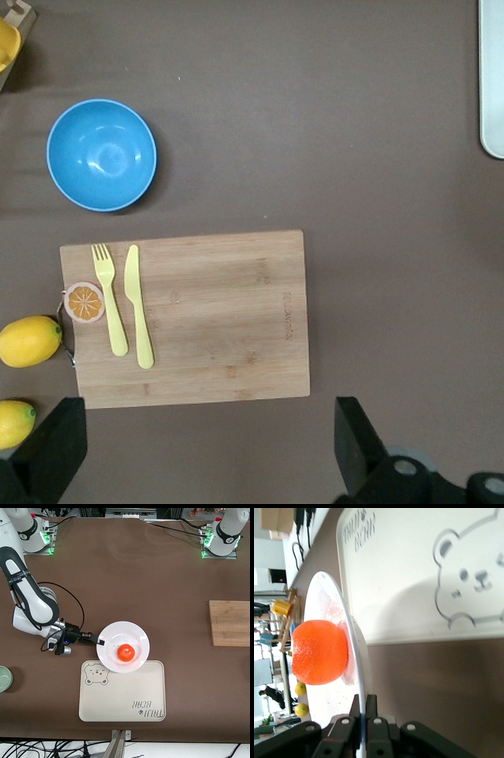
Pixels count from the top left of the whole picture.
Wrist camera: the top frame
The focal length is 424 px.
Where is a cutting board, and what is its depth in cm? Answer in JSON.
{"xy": [192, 320], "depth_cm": 58.5}
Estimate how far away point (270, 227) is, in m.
0.579
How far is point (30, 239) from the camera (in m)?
0.584
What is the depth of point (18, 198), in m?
0.577
